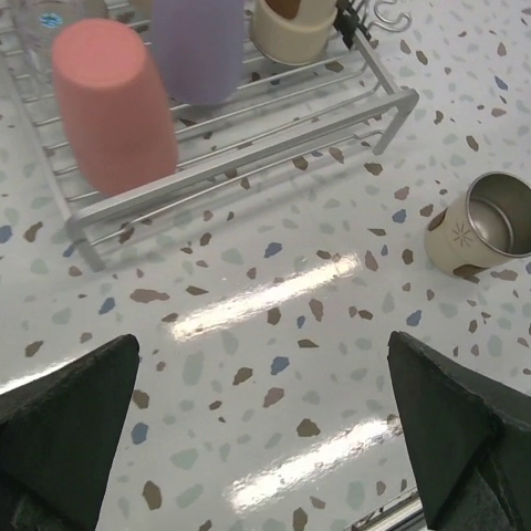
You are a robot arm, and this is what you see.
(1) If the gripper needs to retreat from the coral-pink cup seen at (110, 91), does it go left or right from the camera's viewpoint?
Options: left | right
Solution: right
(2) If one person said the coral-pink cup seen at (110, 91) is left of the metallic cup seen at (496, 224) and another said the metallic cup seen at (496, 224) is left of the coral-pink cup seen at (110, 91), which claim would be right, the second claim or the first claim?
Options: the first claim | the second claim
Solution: the first claim
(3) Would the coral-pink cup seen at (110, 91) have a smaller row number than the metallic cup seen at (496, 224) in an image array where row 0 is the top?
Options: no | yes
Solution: yes
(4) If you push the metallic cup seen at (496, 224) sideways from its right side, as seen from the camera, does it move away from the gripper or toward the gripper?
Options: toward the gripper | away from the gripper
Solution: toward the gripper
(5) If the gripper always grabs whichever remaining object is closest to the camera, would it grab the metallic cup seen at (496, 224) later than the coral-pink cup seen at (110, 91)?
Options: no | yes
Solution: yes
